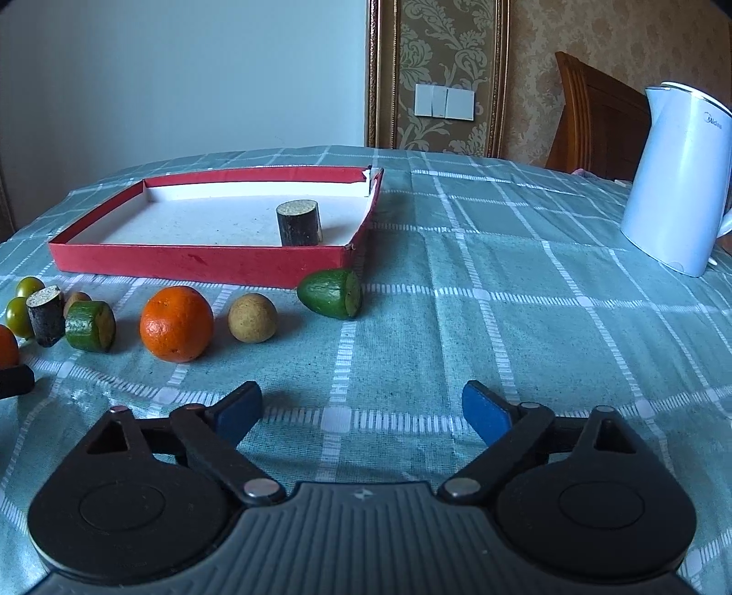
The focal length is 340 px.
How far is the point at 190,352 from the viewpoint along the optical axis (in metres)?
0.17

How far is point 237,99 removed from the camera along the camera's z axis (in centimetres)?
75.0

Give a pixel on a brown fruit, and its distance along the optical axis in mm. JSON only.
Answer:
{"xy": [253, 318], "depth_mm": 178}

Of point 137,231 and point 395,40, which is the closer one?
point 137,231

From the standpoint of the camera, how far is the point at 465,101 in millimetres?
790

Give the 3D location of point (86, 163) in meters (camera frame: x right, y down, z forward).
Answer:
(-0.836, -0.428, 0.716)

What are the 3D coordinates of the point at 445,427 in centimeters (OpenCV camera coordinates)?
(3.8, 5.7, 14.8)

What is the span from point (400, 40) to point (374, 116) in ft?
0.74

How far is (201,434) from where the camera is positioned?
0.243ft

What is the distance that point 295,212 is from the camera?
0.26 m

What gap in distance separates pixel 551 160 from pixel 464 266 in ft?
3.27

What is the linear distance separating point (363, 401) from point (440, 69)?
90.1 centimetres

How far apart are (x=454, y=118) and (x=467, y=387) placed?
898 millimetres

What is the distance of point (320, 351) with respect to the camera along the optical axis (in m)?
0.19

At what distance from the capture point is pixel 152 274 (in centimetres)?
24.1

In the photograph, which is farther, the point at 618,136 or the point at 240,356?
the point at 618,136

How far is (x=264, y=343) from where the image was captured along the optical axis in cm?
19.3

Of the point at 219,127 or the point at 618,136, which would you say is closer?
the point at 219,127

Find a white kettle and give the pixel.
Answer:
(677, 183)
